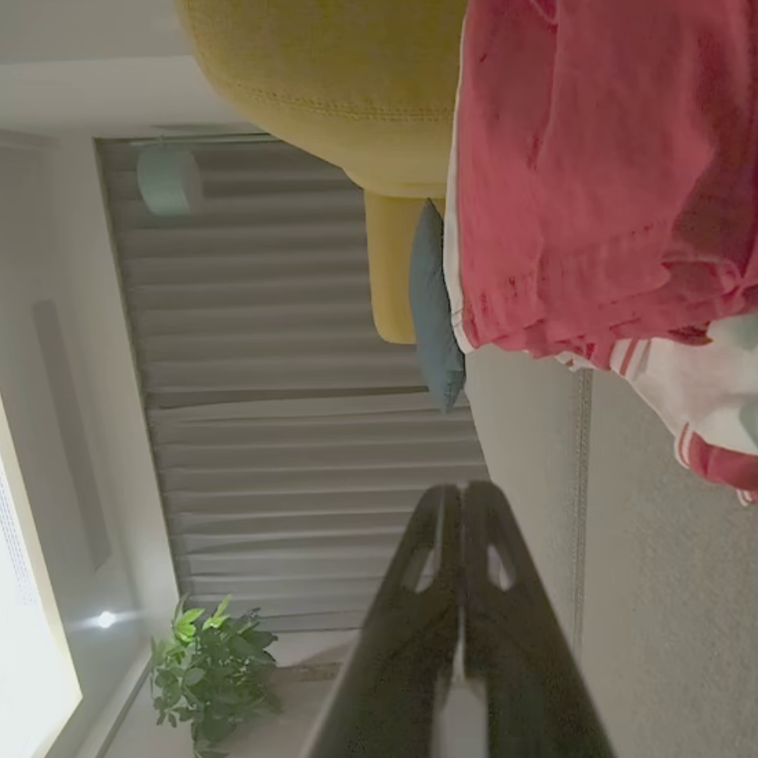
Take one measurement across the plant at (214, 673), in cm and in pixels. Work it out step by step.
Real size ≈ 70.8 cm
Edge pixels: (157, 722), (266, 631)
Size in the image = √((266 - 157)² + (722 - 631)²) = 142 px
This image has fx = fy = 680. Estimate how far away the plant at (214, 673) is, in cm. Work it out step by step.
Depth = focal length · real size / size in the image = 680 · 70.8 / 142 = 339.0 cm
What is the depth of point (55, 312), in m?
3.56
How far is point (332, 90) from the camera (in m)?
0.51
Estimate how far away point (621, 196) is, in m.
0.18
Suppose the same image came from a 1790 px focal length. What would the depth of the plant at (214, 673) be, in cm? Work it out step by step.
Depth = focal length · real size / size in the image = 1790 · 70.8 / 142 = 892.5 cm
